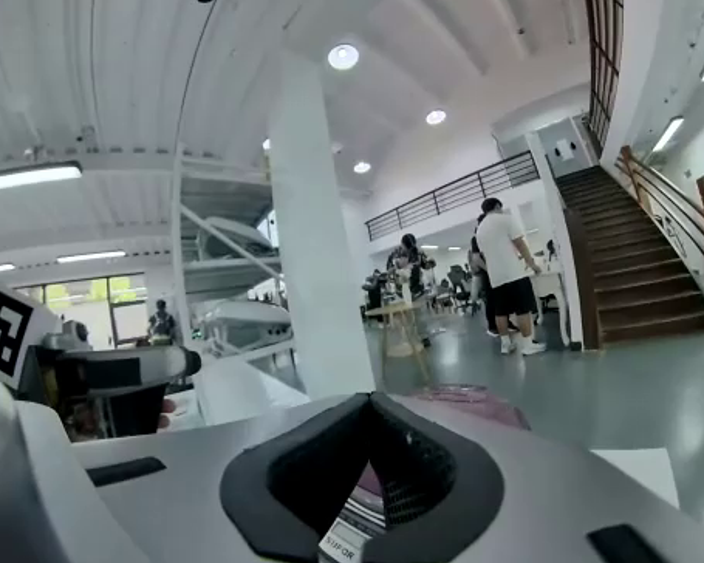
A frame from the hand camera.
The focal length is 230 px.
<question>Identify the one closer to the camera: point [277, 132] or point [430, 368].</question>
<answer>Point [277, 132].</answer>
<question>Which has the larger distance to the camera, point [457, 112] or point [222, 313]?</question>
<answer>Point [457, 112].</answer>
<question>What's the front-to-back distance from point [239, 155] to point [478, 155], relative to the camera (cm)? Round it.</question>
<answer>Approximately 363 centimetres.</answer>
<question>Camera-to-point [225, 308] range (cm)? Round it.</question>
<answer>Approximately 98 centimetres.</answer>
